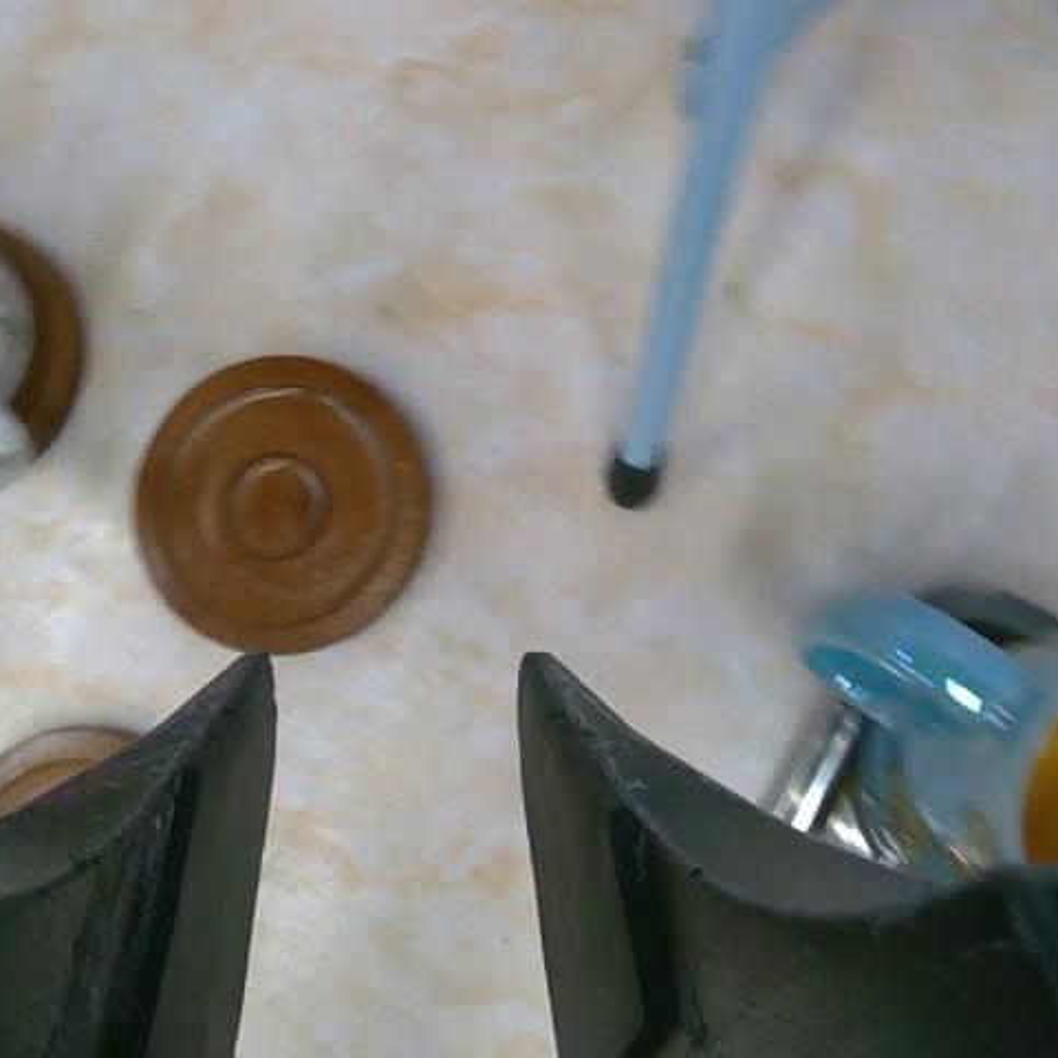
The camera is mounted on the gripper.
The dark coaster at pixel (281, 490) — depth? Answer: About 13.7 inches from the camera.
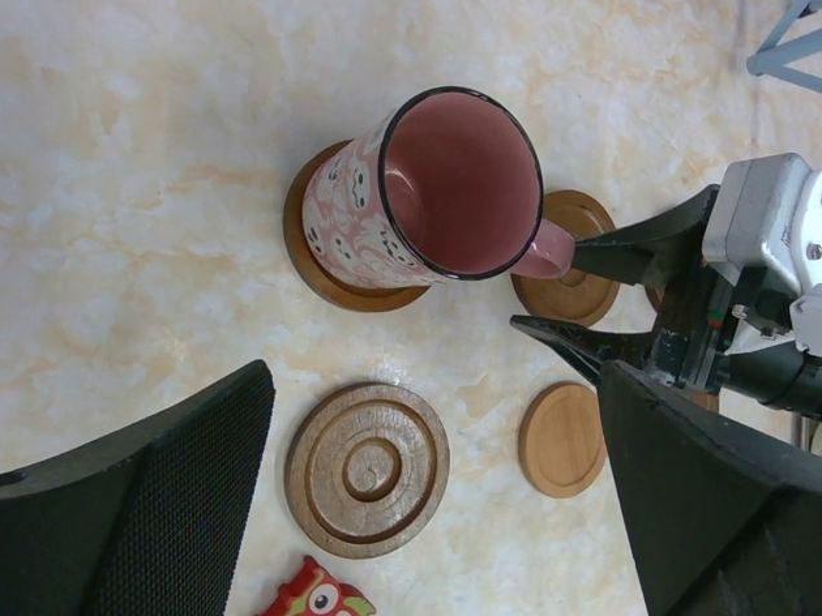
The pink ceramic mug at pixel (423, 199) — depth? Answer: About 14.1 inches from the camera.
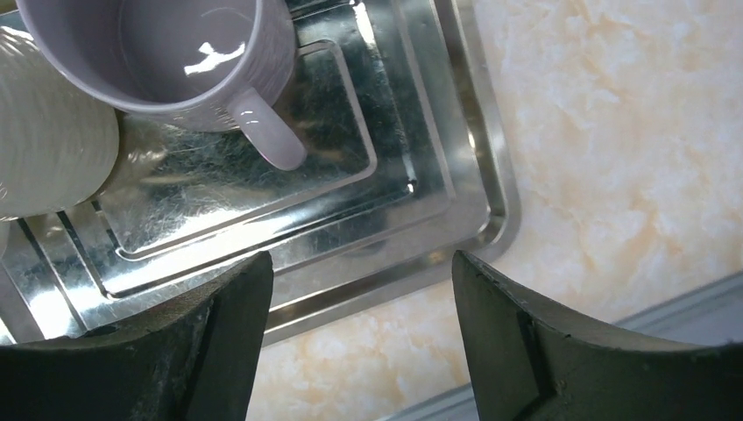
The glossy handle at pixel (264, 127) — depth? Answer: About 6.4 inches from the camera.
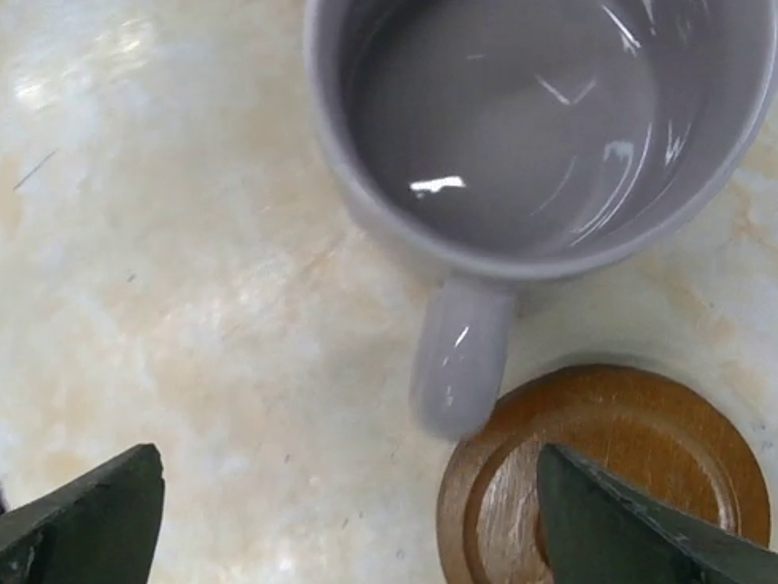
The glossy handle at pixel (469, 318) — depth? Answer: About 5.7 inches from the camera.
